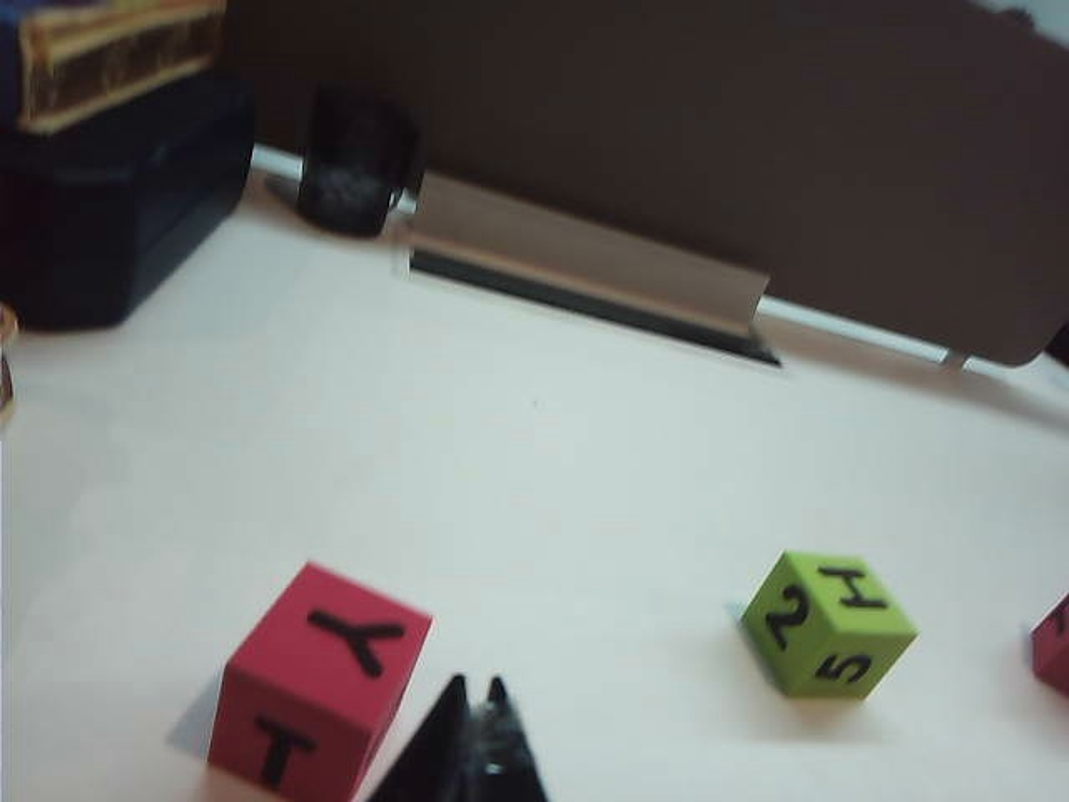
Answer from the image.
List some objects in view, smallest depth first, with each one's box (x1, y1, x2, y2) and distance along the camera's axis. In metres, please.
1. red cube: [209, 563, 431, 802]; 0.229 m
2. green cube: [743, 551, 917, 698]; 0.355 m
3. black case: [0, 74, 254, 329]; 0.385 m
4. book: [0, 0, 225, 134]; 0.391 m
5. black mug: [297, 87, 419, 237]; 0.619 m
6. book: [408, 172, 778, 364]; 0.716 m

